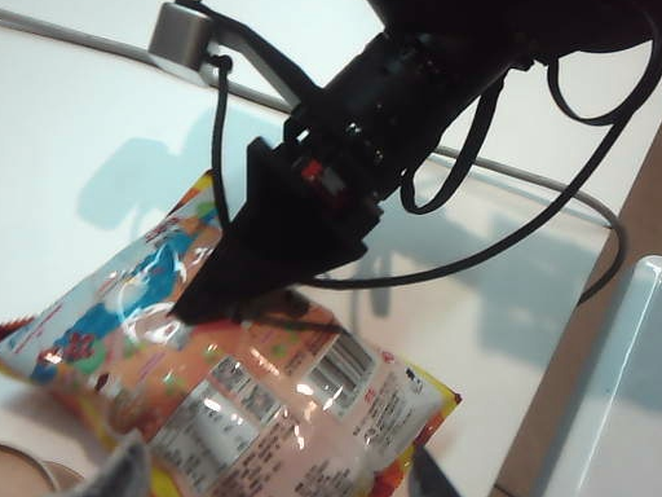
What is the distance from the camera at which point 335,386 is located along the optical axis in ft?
0.826

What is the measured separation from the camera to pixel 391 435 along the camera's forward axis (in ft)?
0.834

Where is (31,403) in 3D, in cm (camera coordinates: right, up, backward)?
(-13.8, -7.1, -27.5)

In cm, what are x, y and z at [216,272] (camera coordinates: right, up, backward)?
(-4.8, -1.0, -24.7)

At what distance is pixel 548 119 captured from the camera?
0.493m

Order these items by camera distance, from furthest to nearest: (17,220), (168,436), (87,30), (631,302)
(631,302), (87,30), (17,220), (168,436)

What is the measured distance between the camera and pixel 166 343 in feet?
0.805

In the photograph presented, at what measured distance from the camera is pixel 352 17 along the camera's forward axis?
48.9 cm

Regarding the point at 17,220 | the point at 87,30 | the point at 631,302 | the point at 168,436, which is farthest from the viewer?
the point at 631,302

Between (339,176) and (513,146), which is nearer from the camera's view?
(339,176)

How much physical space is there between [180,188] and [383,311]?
0.144 m

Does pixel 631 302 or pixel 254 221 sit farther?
pixel 631 302

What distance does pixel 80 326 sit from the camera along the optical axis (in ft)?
0.811

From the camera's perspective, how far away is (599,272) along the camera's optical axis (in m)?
0.428

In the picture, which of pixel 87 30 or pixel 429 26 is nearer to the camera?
pixel 429 26

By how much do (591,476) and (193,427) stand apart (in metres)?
0.244

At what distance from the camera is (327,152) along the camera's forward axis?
0.773ft

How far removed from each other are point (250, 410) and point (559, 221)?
0.294m

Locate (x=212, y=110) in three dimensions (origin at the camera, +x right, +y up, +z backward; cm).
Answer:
(-8.0, 9.3, -39.4)

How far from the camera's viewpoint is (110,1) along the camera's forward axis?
1.369 feet

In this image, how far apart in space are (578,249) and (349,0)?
0.279 metres

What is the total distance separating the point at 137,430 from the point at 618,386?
0.304 m

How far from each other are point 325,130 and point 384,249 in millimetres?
153
